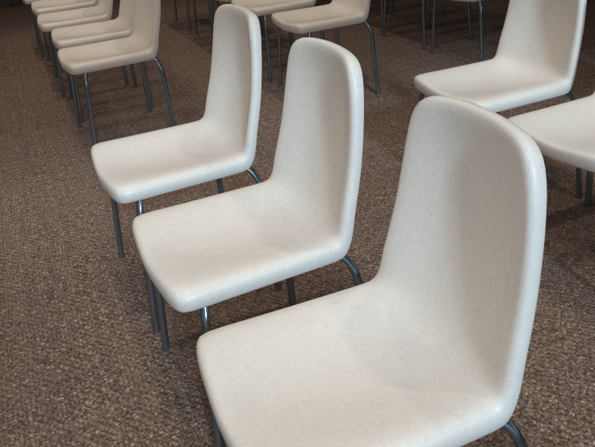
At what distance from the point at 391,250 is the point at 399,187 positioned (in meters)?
0.14

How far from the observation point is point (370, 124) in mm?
3652

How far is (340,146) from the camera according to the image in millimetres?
1753

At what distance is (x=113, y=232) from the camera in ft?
9.34

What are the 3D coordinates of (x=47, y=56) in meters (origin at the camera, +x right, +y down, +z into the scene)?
(-1.96, -1.29, 5.41)

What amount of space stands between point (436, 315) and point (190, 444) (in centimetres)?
78

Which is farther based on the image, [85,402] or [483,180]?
[85,402]

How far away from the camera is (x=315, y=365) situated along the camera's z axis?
1.37 metres

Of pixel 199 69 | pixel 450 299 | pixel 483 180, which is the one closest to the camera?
pixel 483 180

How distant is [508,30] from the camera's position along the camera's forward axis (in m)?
2.85

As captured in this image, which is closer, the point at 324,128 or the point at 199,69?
the point at 324,128

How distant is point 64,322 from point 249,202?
0.82 metres

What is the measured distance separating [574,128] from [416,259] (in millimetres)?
1078

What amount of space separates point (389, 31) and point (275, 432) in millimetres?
4590

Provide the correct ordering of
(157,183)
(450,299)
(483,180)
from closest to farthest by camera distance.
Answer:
(483,180)
(450,299)
(157,183)

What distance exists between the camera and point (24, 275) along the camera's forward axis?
2618 mm

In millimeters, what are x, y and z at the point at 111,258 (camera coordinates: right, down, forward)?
(-689, 124, 2674)

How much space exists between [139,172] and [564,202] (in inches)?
64.3

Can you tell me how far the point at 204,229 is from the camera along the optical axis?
1.85m

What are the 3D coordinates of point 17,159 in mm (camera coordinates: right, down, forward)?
(-1432, -325, 3613)

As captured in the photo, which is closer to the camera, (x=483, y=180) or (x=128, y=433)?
(x=483, y=180)

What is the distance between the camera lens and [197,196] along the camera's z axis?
3068 mm

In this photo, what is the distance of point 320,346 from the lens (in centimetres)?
141
